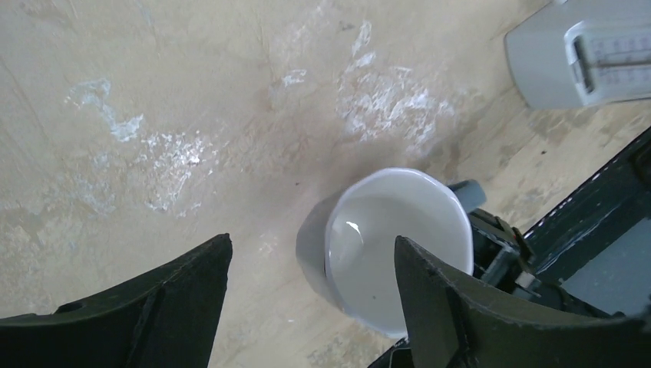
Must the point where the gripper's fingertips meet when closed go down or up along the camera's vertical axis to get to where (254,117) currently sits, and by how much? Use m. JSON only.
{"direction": "up", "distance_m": 0.091}

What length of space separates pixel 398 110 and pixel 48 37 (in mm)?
312

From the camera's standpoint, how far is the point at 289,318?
0.405 metres

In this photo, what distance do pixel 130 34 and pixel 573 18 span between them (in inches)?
15.14

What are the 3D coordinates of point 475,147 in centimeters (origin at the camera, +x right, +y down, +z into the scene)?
(16.5, -4.5, 37.5)

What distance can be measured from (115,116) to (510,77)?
396 mm

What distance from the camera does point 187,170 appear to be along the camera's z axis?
0.321 meters

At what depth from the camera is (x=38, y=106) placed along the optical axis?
27.9 cm

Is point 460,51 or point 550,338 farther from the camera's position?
point 460,51

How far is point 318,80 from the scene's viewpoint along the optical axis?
0.317 meters

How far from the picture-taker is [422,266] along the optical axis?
0.105 metres

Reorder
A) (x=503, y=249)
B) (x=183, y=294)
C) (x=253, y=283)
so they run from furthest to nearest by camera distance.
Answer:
(x=253, y=283)
(x=503, y=249)
(x=183, y=294)

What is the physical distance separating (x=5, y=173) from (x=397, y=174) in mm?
346

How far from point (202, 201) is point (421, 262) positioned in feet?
0.910

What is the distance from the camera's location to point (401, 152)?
1.182 feet

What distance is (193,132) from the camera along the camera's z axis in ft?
1.019

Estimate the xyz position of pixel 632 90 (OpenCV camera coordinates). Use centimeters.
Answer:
(25.6, -8.1, 27.7)

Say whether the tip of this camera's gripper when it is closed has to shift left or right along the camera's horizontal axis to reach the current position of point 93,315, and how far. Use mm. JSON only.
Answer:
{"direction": "left", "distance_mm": 38}

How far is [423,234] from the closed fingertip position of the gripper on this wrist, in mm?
70

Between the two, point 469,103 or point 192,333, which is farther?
point 469,103

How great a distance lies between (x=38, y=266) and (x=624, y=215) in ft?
2.312

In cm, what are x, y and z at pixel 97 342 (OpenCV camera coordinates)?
(-4.4, 2.9, 6.1)

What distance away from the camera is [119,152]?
30.3 centimetres

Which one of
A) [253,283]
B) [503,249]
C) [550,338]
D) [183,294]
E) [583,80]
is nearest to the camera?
[550,338]

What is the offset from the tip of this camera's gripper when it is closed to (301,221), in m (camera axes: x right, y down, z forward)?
(-0.024, 0.014, 0.216)

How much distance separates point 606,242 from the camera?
458 mm

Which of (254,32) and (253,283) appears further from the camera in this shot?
(253,283)
